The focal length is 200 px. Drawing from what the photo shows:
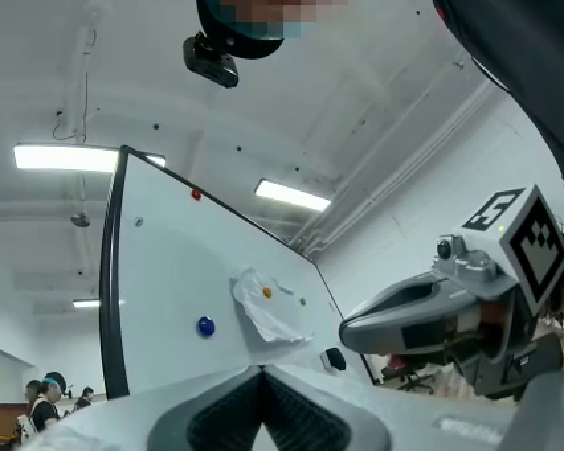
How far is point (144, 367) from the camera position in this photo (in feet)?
0.49

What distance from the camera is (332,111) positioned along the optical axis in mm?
2810

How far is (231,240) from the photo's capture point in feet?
1.69

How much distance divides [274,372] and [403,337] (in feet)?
0.31

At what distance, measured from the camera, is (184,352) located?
202 mm

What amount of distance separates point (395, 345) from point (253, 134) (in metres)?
2.90

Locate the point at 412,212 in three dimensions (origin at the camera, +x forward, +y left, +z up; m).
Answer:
(3.382, -2.329, 0.300)

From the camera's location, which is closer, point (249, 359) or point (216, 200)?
point (249, 359)

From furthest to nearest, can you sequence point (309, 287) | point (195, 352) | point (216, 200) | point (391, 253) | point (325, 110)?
1. point (391, 253)
2. point (325, 110)
3. point (309, 287)
4. point (216, 200)
5. point (195, 352)

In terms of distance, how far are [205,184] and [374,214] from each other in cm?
314.2

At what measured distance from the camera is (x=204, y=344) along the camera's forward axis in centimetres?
23.6

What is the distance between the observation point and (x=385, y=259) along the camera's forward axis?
3.49 meters

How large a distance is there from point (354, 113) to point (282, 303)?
3.28 metres

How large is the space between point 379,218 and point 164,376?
164.71 inches

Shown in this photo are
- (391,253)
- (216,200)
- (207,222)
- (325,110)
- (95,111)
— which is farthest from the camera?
(391,253)

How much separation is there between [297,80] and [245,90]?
650mm

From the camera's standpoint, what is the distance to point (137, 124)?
188.8cm

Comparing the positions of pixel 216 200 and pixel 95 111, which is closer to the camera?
pixel 216 200

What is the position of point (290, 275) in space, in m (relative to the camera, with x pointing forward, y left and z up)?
(0.748, -0.035, -0.191)

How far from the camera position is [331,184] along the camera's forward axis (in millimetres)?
3973

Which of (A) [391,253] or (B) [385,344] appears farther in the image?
(A) [391,253]

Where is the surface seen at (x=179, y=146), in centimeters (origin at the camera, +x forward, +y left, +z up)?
(232.9, 126.3, 105.7)

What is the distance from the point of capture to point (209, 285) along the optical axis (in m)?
0.33
